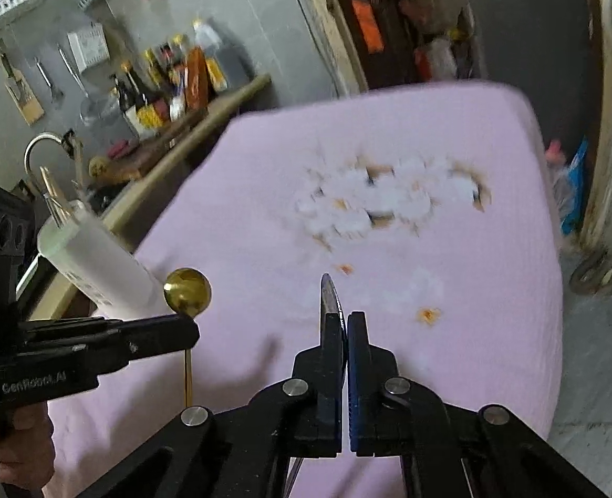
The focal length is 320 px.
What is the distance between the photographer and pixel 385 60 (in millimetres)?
1309

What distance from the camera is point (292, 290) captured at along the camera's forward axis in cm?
25.0

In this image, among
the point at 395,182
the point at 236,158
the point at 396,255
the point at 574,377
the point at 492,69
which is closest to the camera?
the point at 396,255

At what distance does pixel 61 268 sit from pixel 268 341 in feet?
0.710

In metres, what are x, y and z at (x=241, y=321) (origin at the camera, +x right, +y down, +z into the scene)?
(-0.052, 0.058, 0.250)

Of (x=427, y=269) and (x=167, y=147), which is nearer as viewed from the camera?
(x=427, y=269)

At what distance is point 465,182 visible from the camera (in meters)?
0.255

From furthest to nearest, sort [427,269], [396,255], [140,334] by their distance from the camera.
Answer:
[396,255], [427,269], [140,334]

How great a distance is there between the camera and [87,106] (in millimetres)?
837

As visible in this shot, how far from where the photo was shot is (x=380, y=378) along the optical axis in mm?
84

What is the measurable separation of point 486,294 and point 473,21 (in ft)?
3.602

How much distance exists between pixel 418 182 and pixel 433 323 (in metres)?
0.148

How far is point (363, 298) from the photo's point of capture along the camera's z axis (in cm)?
21.6

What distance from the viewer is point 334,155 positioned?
37.3 centimetres

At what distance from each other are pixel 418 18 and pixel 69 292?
192.5 centimetres

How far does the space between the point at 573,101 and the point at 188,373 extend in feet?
4.283

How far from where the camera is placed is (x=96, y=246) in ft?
0.801

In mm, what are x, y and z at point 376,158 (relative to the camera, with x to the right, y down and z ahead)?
(76, -98, 335)

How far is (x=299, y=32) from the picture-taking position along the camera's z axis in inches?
27.85

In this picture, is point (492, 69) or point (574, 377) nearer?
point (574, 377)

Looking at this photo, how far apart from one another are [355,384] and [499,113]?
0.348 meters

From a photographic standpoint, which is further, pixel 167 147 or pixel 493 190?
pixel 167 147

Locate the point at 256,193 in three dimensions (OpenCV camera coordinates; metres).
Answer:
(-0.060, -0.066, 0.382)
